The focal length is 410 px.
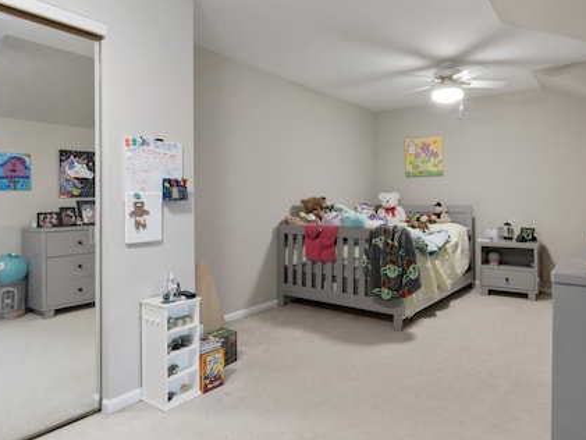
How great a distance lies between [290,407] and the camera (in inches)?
89.9

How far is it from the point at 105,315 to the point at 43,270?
0.40 meters

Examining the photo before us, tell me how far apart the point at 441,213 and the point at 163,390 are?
13.1 feet

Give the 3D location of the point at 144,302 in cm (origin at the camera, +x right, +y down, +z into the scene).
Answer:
(-83, 47, 243)

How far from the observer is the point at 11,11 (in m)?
2.00

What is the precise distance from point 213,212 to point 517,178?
3.68m

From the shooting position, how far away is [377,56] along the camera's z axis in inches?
143

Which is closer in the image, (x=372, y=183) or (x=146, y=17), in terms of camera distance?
(x=146, y=17)

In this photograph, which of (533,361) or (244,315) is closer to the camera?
(533,361)

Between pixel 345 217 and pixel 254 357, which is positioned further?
pixel 345 217

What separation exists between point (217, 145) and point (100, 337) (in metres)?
1.98

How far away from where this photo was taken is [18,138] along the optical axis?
2227mm

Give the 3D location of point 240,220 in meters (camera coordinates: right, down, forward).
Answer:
(-0.50, 0.00, 4.05)

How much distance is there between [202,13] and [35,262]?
76.6 inches

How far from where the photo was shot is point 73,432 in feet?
7.13

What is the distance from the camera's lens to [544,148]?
15.0ft

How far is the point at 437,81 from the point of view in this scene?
13.0ft

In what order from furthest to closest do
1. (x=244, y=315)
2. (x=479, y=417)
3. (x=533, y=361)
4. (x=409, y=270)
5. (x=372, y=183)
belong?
(x=372, y=183) > (x=244, y=315) > (x=409, y=270) > (x=533, y=361) > (x=479, y=417)

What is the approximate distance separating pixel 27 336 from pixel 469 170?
191 inches

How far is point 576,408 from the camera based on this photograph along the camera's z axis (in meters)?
1.37

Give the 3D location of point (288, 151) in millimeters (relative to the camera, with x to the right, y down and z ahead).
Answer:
(-27, -779, 4561)

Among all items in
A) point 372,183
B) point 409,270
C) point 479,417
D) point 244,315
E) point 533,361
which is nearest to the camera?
point 479,417

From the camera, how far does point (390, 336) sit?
3.36 metres
